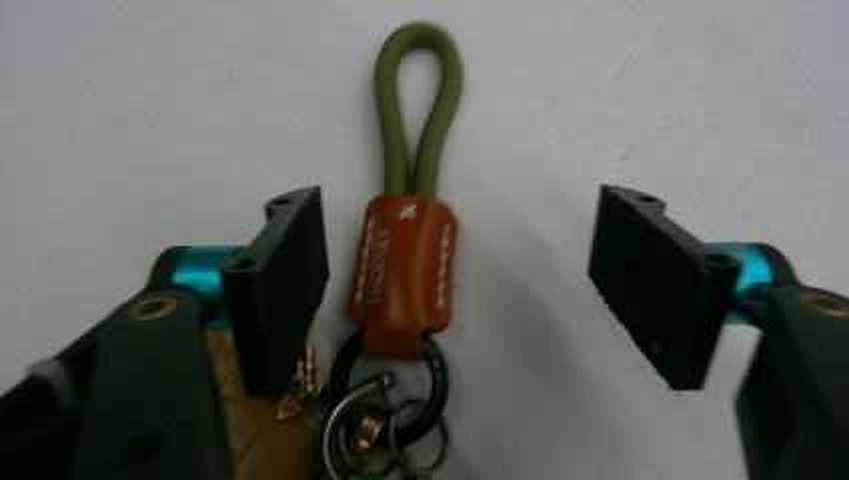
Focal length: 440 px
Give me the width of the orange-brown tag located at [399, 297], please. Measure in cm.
About 2.3 centimeters across.
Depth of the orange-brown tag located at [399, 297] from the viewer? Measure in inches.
The orange-brown tag located at [399, 297] sits about 3.9 inches away.
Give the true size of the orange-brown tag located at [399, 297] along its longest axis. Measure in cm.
I'd put the orange-brown tag located at [399, 297] at 3.8 centimeters.
